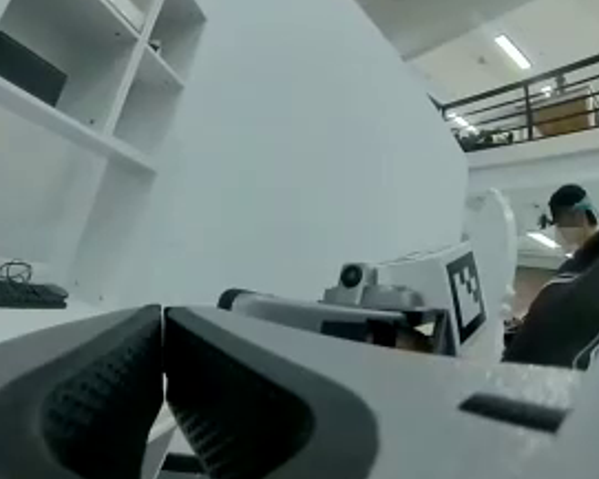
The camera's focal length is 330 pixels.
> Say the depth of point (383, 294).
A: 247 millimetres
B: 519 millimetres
A
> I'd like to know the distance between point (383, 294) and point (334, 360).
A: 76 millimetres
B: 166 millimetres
B
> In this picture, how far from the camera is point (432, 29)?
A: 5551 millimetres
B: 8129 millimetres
A
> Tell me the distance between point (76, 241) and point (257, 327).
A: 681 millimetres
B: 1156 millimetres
B
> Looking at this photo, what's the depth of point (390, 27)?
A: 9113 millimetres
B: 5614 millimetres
B
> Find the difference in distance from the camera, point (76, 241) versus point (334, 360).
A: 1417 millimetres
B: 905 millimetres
B
